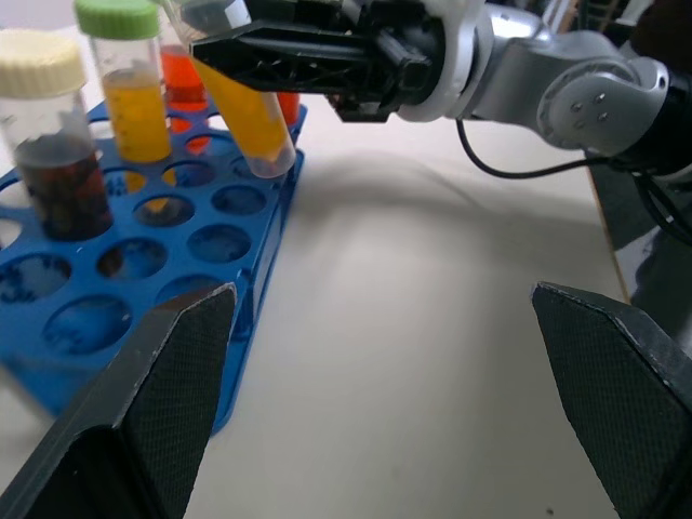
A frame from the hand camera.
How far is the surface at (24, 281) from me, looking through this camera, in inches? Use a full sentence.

The surface at (24, 281) appears at a camera distance of 6.8 in.

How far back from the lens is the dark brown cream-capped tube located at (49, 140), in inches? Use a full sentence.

The dark brown cream-capped tube located at (49, 140) appears at a camera distance of 6.0 in.

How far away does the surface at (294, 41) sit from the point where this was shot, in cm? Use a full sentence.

The z-distance from the camera to the surface at (294, 41) is 17.4 cm.

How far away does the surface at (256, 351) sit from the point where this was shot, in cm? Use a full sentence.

Along the camera's viewing axis, the surface at (256, 351) is 20.4 cm out.

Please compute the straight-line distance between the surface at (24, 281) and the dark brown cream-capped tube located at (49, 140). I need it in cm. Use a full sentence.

The distance separating the surface at (24, 281) and the dark brown cream-capped tube located at (49, 140) is roughly 6.1 cm.

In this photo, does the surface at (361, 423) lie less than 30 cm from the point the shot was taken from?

Yep.

